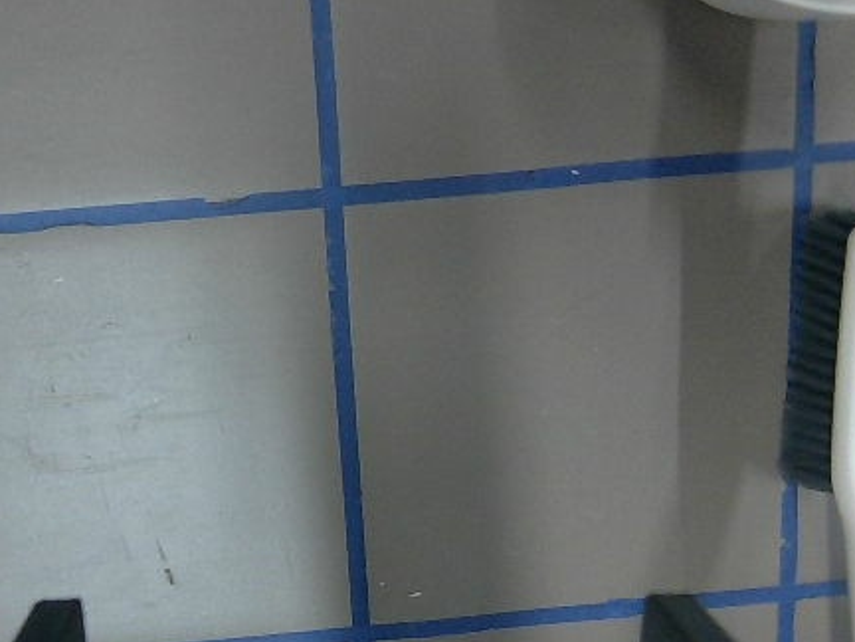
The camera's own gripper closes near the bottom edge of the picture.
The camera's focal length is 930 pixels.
Sideways distance, fingertips to the brush (inches)? 9.6 inches right
How far ahead along the tool axis is the brush from the TCP (inches)? approx. 11.4 inches
